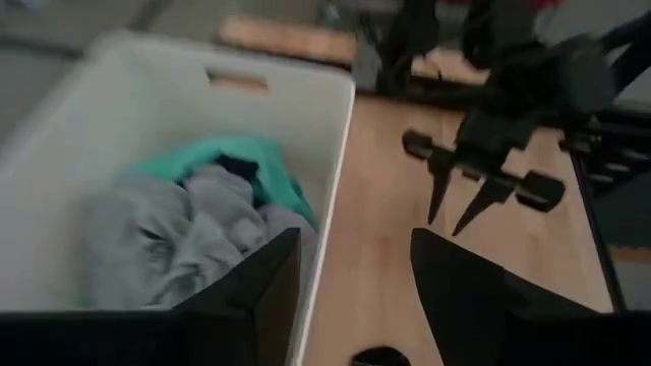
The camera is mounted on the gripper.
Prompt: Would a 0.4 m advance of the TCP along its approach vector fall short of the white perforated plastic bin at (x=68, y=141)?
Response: no

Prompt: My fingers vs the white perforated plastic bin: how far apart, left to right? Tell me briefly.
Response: Roughly 0.268 m left.

